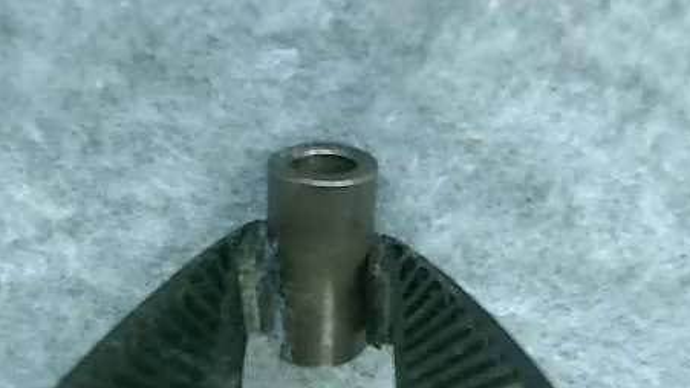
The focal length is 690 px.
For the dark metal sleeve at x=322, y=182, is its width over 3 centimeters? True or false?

False

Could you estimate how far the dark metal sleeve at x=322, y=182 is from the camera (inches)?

Approximately 4.1 inches

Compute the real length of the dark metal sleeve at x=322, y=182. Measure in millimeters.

Approximately 36 millimeters

